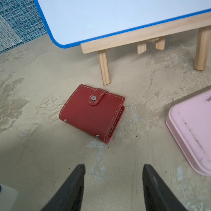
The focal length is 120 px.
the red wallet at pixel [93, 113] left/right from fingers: Left: 3.8 centimetres.
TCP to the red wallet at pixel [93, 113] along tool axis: 11.7 centimetres.
